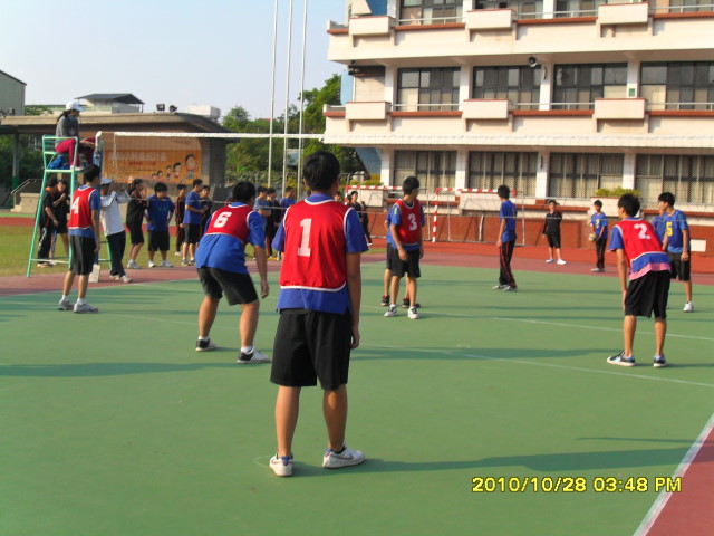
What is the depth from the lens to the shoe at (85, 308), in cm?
1210.0
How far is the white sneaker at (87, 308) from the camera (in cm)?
1210.0
